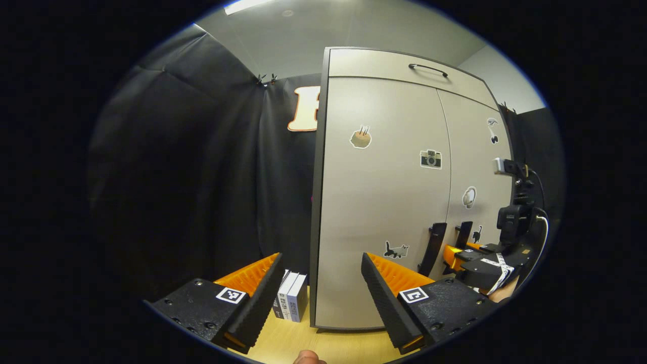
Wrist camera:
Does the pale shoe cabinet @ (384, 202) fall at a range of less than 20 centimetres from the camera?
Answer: No.
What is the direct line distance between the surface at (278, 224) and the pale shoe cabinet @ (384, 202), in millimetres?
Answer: Approx. 636 millimetres.
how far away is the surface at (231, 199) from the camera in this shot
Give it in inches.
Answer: Approx. 24.3 inches.
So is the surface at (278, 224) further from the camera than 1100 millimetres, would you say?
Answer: No.
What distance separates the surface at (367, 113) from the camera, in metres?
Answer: Approx. 0.278 metres.
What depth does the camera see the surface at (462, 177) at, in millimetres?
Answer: Approx. 242 millimetres.
